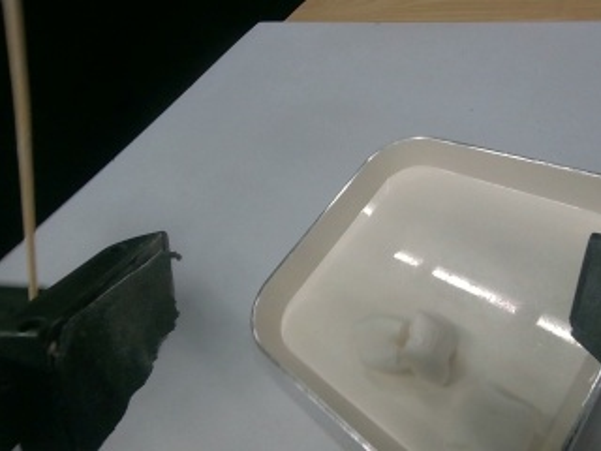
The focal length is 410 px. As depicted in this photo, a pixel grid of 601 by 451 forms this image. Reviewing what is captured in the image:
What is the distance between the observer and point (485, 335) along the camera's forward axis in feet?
0.56

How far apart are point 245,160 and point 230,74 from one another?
17.3 centimetres

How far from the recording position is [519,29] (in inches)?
11.13

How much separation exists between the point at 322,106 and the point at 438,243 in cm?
18.0

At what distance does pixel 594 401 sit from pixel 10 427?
154 mm

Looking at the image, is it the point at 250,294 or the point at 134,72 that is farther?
the point at 134,72

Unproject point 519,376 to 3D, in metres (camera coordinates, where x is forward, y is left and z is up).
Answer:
(0.155, -0.087, -0.060)

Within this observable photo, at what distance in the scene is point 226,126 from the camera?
0.40 meters

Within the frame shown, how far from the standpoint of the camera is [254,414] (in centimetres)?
20.3

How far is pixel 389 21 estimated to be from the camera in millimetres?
396

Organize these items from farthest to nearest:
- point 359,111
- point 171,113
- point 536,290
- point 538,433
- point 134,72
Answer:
point 134,72, point 171,113, point 359,111, point 536,290, point 538,433

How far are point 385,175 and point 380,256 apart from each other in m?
0.06

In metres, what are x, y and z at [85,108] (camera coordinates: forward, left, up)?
(0.703, 0.356, 0.196)

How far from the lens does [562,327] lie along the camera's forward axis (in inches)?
6.18

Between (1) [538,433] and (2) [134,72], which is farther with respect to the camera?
(2) [134,72]

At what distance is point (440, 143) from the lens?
22.7cm

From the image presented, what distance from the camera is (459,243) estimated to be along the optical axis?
7.98 inches

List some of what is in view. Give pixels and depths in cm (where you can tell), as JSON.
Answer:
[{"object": "stick", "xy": [19, 141]}, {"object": "lumps", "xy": [412, 346], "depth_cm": 15.9}]
